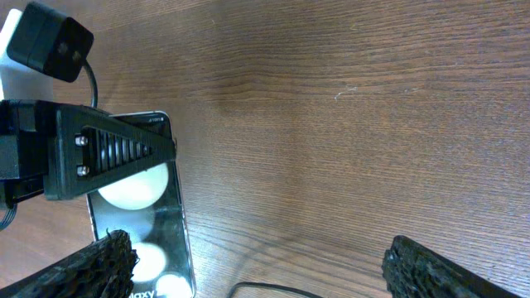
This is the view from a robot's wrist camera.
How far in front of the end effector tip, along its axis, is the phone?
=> about 10.5 cm
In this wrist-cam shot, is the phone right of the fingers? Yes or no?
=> no
